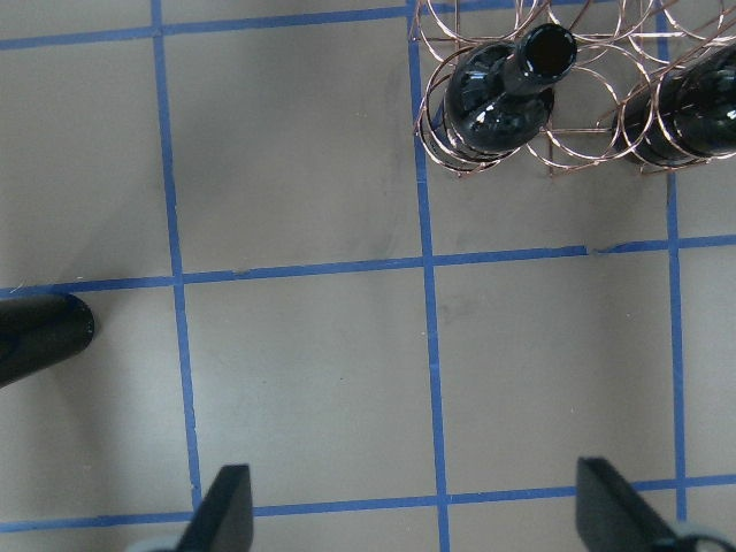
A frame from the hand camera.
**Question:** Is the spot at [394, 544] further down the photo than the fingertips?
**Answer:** yes

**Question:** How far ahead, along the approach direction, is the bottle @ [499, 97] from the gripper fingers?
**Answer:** 0.180 meters

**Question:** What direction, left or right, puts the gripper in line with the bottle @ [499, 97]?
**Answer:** right

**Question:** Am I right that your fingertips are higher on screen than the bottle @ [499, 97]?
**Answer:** no

